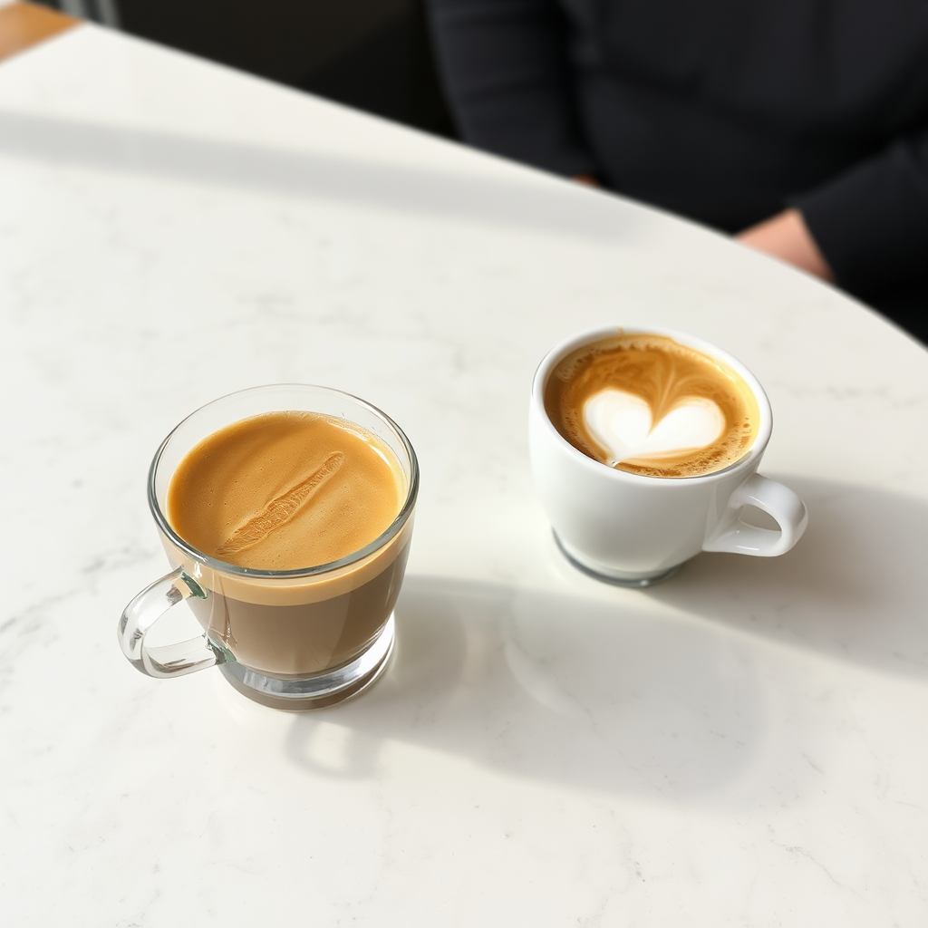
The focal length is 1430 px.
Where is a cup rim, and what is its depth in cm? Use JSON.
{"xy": [296, 571], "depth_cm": 43.8}
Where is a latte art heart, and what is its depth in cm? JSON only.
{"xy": [644, 434], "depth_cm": 50.9}
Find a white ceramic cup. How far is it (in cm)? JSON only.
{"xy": [654, 505], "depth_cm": 47.8}
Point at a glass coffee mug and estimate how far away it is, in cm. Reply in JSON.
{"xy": [276, 607], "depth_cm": 45.3}
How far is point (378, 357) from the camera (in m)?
0.612
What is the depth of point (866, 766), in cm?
47.8
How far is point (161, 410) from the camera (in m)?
0.581
